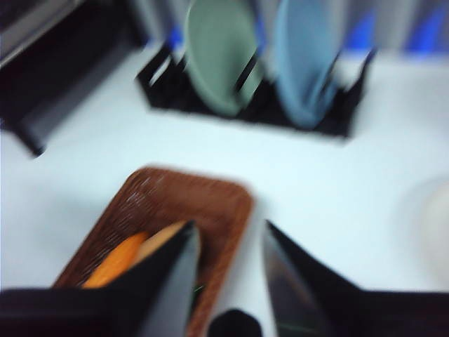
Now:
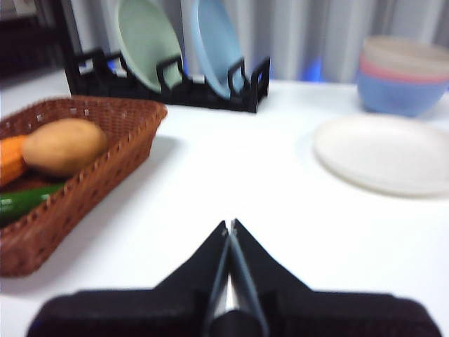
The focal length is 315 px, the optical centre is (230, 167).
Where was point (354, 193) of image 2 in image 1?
out of view
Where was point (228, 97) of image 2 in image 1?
[316, 123]
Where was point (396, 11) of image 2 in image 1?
out of view
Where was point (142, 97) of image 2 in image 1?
[218, 118]
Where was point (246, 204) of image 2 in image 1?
hidden
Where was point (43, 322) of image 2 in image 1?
on the gripper
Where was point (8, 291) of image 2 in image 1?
out of view
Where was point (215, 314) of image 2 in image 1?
on the gripper
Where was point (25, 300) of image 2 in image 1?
out of view
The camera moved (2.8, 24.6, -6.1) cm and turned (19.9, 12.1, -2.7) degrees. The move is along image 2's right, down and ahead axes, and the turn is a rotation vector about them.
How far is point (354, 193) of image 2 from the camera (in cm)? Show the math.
In image 1: out of view, so can't triangulate
Estimated depth ≈ 36.2 cm
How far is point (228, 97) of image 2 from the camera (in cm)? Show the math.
In image 1: (316, 123)
Lens distortion: small
Without the rotation = (316, 123) rotated by (-19.9, -12.1, 2.7) degrees = (247, 236)
Shift in y = 236 − 97 = 139 px
Pixels from centre = 236 − 167 = 69 px
Depth = (focal length × move down − pixels from centre × move ahead) / shift = (315 × 24.6 − 69 × (-6.1)) / 139 = (7749 − (-420.9)) / 139 = 8169.9 / 139 = 58.8 cm
